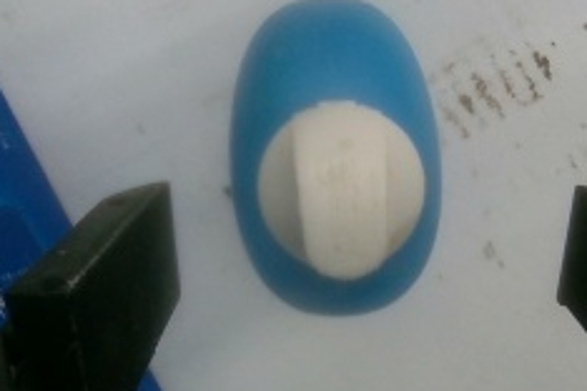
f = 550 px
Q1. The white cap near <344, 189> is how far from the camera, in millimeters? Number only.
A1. 97

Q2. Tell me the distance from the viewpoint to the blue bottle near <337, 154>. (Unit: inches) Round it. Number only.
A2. 4

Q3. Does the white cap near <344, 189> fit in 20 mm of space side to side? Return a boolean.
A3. False

